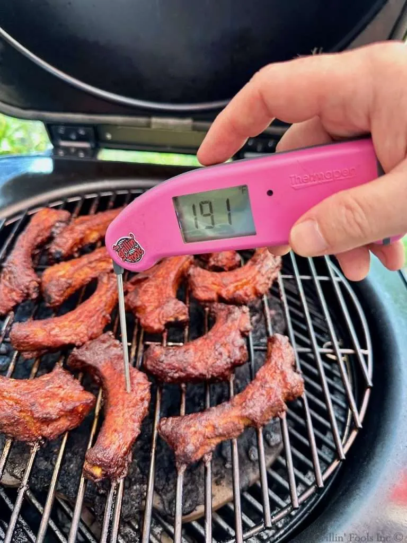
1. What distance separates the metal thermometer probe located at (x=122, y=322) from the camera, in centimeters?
35.6
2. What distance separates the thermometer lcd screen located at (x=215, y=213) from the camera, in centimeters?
31.1
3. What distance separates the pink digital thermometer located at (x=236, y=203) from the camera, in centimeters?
30.4
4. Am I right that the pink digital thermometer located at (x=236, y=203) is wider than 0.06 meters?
No.
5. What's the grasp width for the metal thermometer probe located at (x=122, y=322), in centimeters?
0.3
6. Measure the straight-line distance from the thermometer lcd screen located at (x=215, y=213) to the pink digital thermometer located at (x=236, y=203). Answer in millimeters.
13
